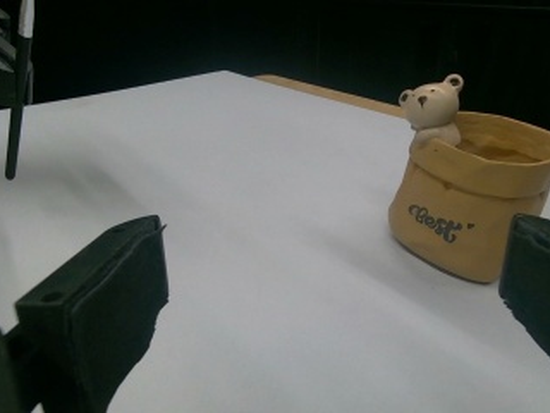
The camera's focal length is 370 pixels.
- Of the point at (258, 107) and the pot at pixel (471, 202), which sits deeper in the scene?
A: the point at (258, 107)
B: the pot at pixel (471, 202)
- A
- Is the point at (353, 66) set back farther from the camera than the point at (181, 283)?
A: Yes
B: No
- A
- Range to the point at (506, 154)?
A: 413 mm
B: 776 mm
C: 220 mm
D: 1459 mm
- C
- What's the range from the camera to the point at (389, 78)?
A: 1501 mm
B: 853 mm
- A
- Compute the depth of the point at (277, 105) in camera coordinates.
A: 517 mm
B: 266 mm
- A
